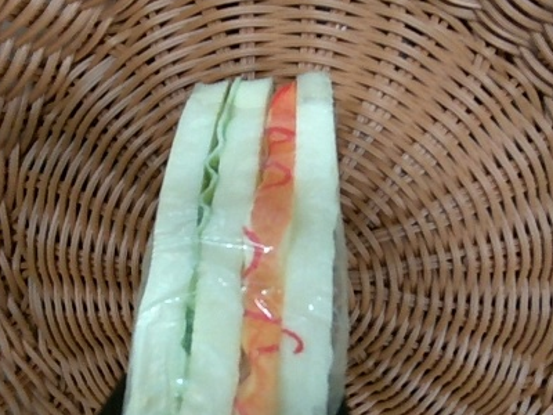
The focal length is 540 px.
1. From the camera, how far is the basket at (x=546, y=165)?
[A] 10 cm
[B] 19 cm
B
2. From the camera, how far is the sandwich at (x=244, y=331)?
[A] 2 cm
[B] 13 cm
[C] 3 cm
[D] 7 cm
B
3. From the camera, how far is the point at (x=391, y=186)?
[A] 20 cm
[B] 11 cm
A
